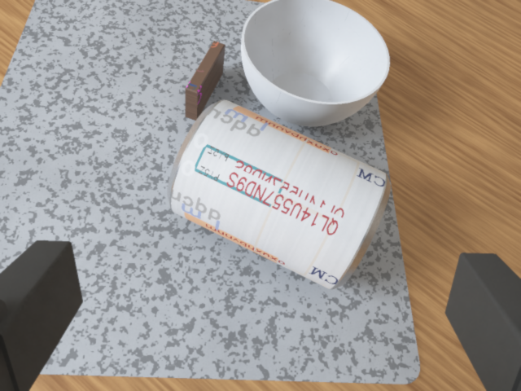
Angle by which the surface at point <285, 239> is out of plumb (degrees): 27°
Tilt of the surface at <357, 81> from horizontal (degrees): 59°
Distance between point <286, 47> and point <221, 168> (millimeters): 167 mm
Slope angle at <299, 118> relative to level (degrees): 69°
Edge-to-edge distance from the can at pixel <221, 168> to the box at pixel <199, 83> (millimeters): 30 mm
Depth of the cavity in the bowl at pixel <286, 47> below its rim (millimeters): 52 mm
